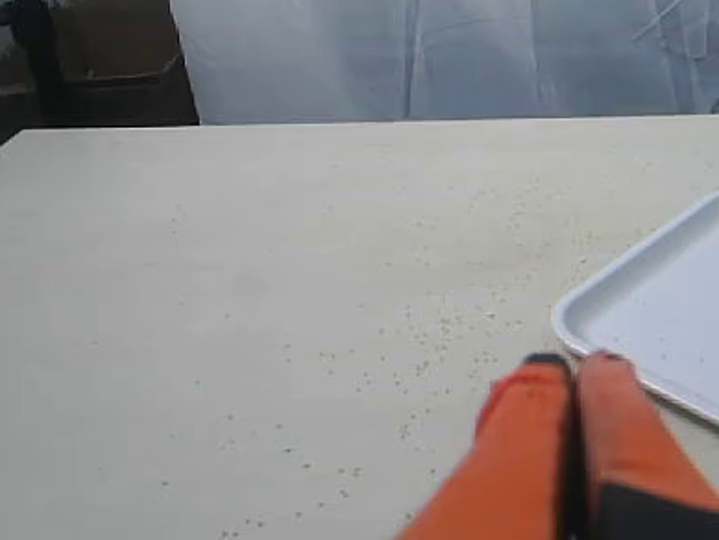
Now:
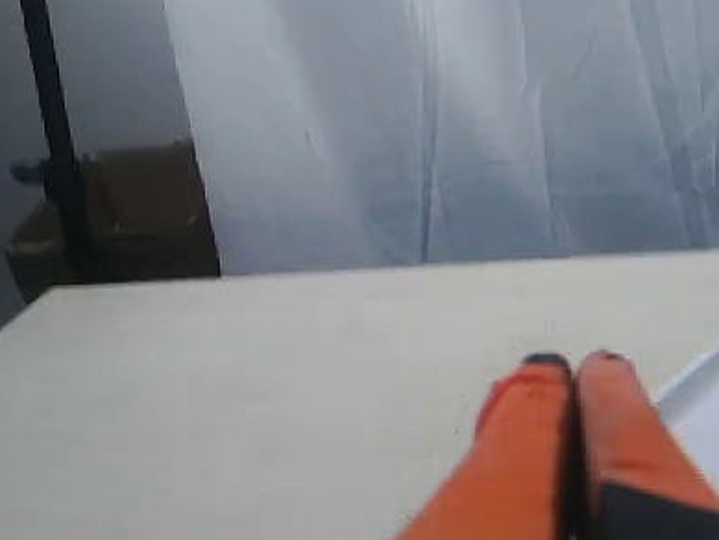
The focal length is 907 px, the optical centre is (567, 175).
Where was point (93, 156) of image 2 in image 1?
[63, 2]
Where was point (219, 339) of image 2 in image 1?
[196, 184]
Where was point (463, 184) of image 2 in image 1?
[447, 42]
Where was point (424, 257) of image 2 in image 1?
[407, 113]
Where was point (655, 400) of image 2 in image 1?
[638, 250]
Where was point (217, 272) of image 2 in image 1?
[194, 120]
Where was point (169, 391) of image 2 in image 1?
[146, 231]
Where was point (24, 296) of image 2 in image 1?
out of view
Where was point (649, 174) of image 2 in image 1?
[639, 38]
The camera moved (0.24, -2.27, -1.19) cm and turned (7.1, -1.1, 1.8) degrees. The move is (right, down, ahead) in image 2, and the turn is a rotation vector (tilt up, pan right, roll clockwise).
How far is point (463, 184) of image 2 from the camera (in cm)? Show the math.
Match in image 1: (447, 42)
Lens distortion: small
With the camera's turn undone = (447, 42) rotated by (-7.1, 1.1, -1.8) degrees = (464, 159)
Disparity in y = 159 - 184 = -25 px
Pixels from centre = 159 - 175 = -16 px
Depth = (focal length * move down - pixels from centre * move ahead) / disparity = (907 * (-2.27) - (-16) * (-1.19)) / (-25) = (-2058.89 - 19.04) / (-25) = -2077.93 / (-25) = 83.1 cm
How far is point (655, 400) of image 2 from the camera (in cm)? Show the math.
Match in image 1: (638, 250)
Lens distortion: small
With the camera's turn undone = (638, 250) rotated by (-7.1, 1.1, -1.8) degrees = (661, 363)
Disparity in y = 363 - 400 = -37 px
Pixels from centre = 363 - 175 = 188 px
Depth = (focal length * move down - pixels from centre * move ahead) / disparity = (907 * (-2.27) - 188 * (-1.19)) / (-37) = (-2058.89 - (-223.72)) / (-37) = -1835.17 / (-37) = 49.6 cm
